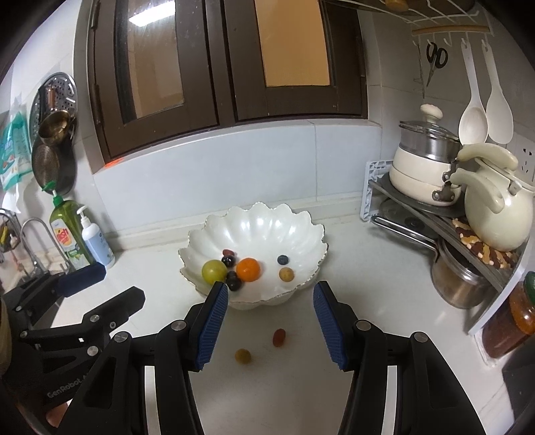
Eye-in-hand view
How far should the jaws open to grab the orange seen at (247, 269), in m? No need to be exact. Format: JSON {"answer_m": 0.05}
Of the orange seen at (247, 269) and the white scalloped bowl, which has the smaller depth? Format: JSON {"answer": "orange"}
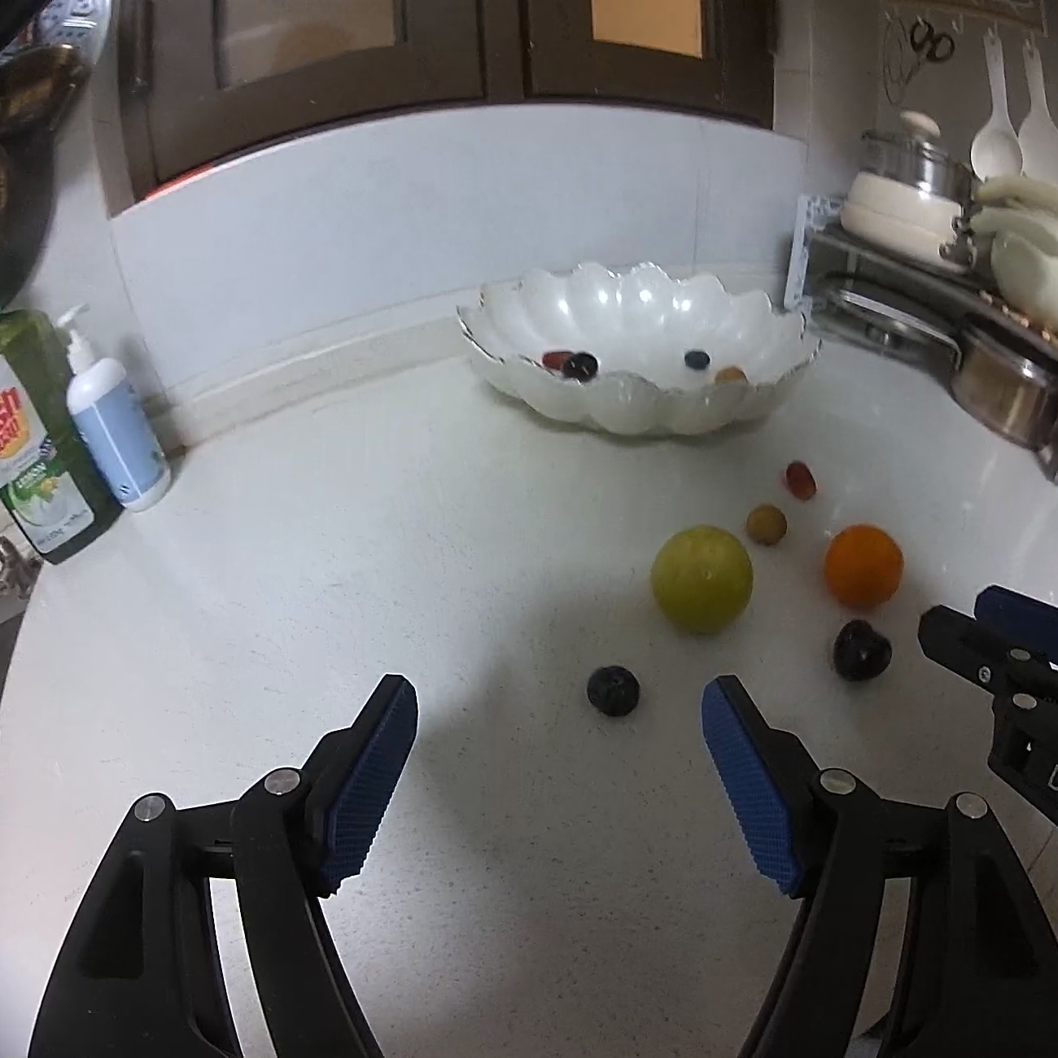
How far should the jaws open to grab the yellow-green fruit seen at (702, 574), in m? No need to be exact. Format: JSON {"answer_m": 0.05}
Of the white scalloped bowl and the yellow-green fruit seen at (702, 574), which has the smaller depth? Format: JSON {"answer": "yellow-green fruit"}
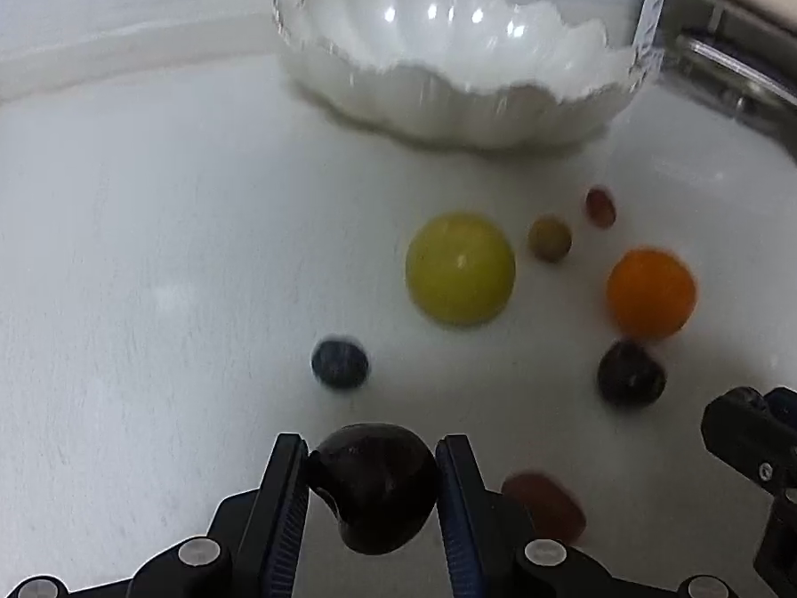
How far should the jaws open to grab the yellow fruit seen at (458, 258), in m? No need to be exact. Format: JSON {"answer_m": 0.05}
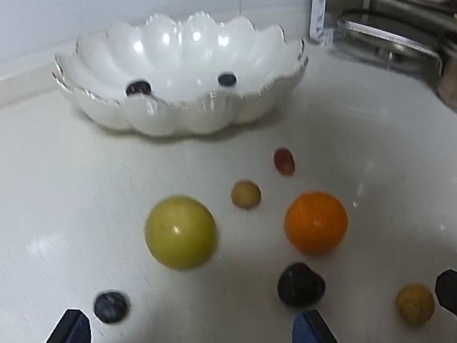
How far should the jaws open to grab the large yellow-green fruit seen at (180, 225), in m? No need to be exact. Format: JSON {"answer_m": 0.05}
